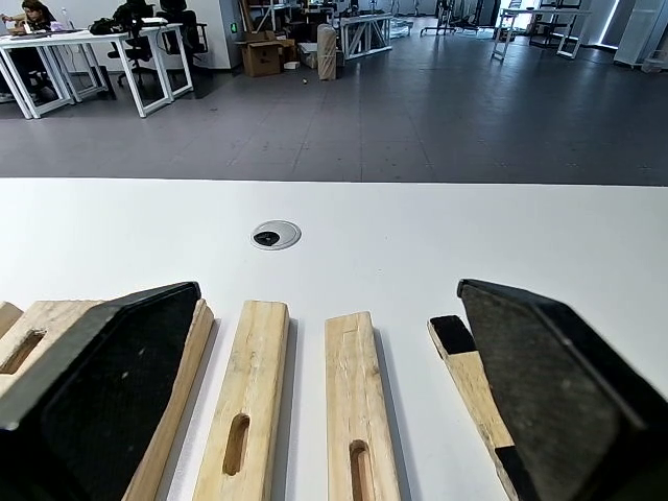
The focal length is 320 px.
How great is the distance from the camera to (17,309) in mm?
263

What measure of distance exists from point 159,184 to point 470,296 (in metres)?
0.481

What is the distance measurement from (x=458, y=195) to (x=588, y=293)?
0.192 m

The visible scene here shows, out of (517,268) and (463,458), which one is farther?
(517,268)

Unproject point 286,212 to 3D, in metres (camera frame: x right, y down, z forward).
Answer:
(-0.056, -0.072, 0.395)

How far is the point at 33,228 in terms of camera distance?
0.380m

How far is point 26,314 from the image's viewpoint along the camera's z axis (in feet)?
0.794

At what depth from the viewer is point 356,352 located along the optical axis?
0.217m

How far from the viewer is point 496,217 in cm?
38.0

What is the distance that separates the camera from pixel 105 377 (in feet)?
0.200

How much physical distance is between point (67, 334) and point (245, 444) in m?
0.145

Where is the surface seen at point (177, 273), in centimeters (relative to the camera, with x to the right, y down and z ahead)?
(-15.1, 0.4, 31.2)

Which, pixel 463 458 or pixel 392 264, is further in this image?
pixel 392 264

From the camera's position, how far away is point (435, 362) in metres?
0.233

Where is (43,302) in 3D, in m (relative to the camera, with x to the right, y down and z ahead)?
(-0.229, 0.025, 0.251)

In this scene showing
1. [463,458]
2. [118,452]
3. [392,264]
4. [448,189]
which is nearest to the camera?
[118,452]

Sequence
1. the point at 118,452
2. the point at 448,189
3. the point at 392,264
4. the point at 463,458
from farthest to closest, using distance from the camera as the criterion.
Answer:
the point at 448,189 → the point at 392,264 → the point at 463,458 → the point at 118,452

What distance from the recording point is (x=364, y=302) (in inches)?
11.02

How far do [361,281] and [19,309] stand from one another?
11.63 inches

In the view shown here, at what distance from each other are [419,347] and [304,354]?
8.8 cm

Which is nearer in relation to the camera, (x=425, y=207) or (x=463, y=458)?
(x=463, y=458)

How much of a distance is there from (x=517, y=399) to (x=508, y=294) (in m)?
0.023

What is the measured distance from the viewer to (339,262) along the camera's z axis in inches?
12.68
